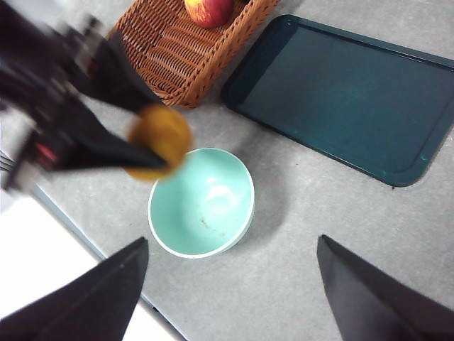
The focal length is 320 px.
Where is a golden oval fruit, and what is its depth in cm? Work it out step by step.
Location: (159, 141)
Edge pixels: (129, 131), (184, 159)
Span in pixels = sqrt((184 - 129)**2 + (159 - 131)**2) = 62 px
True span ~ 4.5 cm
Distance from the camera = focal length * true span / span in pixels = 320 * 4.5 / 62 = 23.2 cm
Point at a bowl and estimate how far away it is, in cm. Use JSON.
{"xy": [202, 203], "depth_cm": 39.7}
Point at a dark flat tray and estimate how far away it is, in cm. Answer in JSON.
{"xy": [344, 96], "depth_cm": 38.8}
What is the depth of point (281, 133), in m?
0.395
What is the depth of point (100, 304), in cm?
8.7
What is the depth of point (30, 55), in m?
0.189
